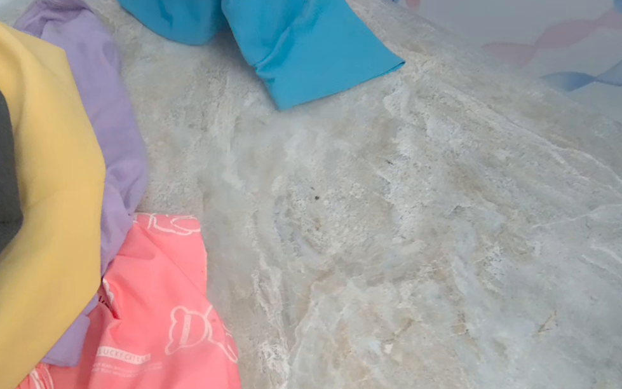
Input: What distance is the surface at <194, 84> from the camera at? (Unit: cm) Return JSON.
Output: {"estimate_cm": 43.2}
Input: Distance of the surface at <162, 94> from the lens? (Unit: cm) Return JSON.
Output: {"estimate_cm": 41.5}
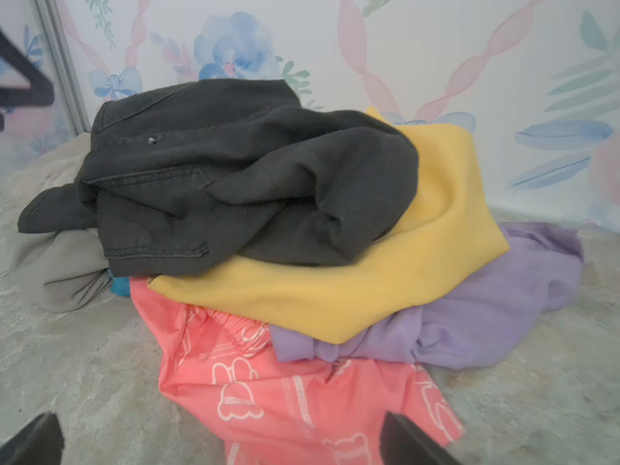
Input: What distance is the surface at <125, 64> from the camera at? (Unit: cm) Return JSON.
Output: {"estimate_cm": 59.7}
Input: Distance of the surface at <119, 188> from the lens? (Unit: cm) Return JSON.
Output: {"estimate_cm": 25.6}
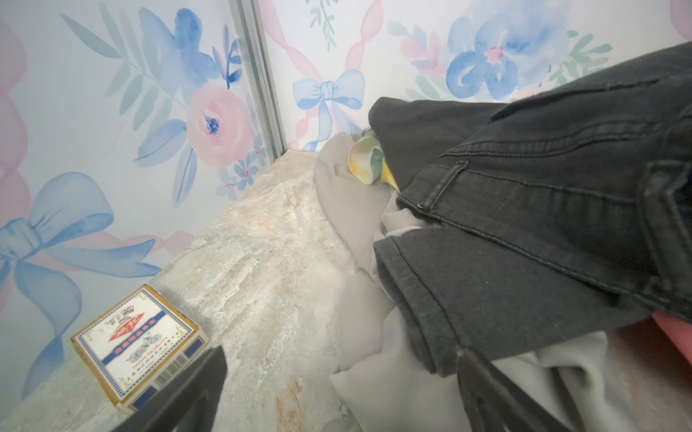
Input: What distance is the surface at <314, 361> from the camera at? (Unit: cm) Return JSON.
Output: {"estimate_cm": 18.2}
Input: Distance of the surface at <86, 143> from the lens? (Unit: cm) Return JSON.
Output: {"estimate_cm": 24.1}
